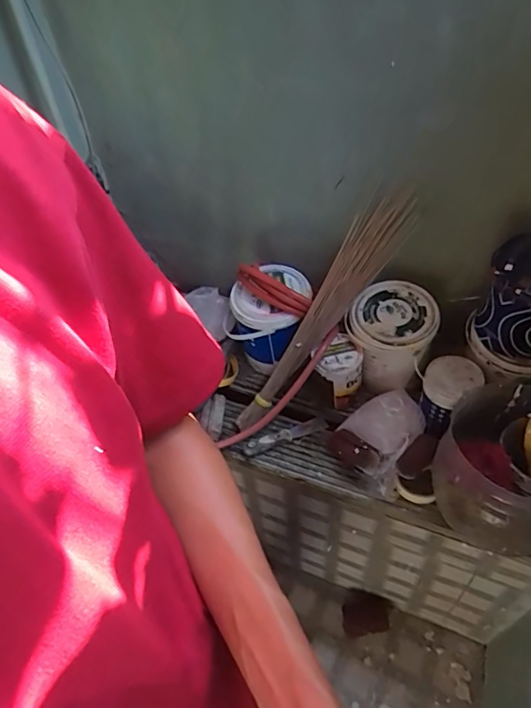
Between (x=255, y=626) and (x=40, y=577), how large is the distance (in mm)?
170

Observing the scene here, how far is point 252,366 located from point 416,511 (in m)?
0.49

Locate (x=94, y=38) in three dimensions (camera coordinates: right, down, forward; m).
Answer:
(-0.336, -0.619, 0.952)

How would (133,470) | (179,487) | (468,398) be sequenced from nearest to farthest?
(133,470), (179,487), (468,398)

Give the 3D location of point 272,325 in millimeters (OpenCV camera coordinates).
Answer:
(14, -60, 1022)

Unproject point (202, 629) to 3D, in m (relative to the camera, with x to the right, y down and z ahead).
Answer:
(-0.046, 0.200, 0.352)

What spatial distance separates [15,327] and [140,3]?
96.6cm

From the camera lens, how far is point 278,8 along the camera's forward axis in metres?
0.83

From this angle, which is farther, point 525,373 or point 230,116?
point 230,116

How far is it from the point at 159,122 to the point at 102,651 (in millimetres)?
1058

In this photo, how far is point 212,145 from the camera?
107.1cm

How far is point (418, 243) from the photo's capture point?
3.441 feet

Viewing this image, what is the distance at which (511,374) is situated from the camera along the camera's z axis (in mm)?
913

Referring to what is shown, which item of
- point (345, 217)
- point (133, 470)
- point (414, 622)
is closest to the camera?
point (133, 470)

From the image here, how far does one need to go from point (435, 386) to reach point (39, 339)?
0.83 metres

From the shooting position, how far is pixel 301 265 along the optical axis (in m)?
1.12

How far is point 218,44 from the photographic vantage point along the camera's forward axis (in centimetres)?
93.4

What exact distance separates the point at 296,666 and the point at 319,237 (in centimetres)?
87.9

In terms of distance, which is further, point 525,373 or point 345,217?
point 345,217

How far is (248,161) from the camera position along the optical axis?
3.476 ft

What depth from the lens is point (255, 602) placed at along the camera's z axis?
32.6cm

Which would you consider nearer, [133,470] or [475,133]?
[133,470]

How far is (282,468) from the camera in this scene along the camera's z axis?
100.5 cm
